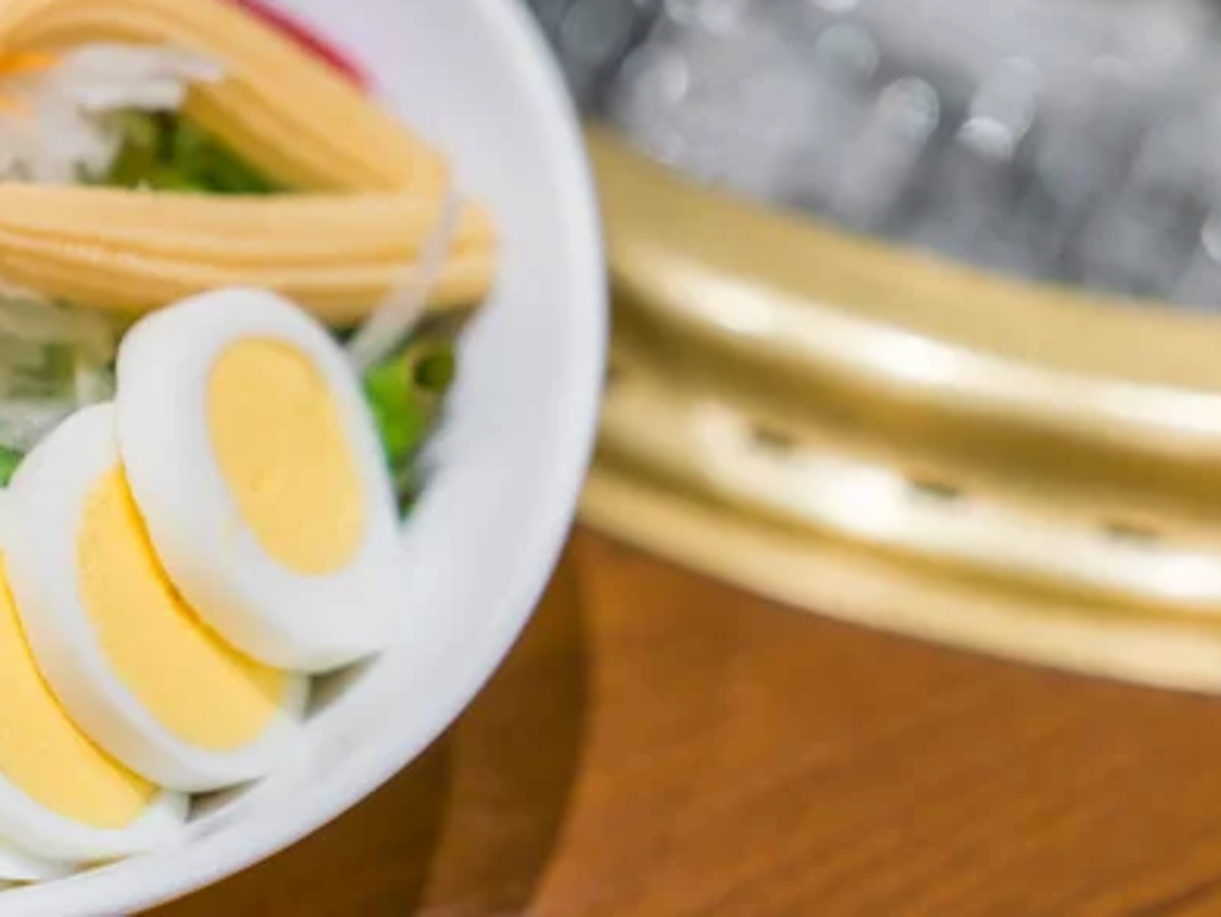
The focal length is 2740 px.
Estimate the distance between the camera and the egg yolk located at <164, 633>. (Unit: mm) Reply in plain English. 324mm, roughly.
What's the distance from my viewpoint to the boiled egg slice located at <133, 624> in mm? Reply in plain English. Depth: 321mm.
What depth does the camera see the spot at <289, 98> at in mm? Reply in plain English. It's 385mm away.
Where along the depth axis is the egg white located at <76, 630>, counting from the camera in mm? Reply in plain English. Looks like 313mm.
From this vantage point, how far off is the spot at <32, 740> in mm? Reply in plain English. I'd say 316mm.
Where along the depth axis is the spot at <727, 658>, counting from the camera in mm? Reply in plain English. It's about 387mm away.
